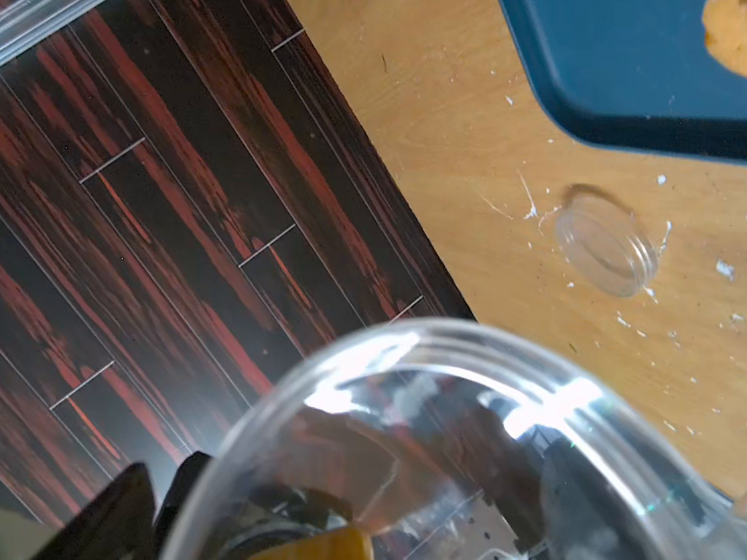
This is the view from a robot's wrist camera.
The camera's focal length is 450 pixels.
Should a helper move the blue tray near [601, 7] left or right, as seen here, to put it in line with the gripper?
left
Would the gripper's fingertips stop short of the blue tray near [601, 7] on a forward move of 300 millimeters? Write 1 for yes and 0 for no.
0
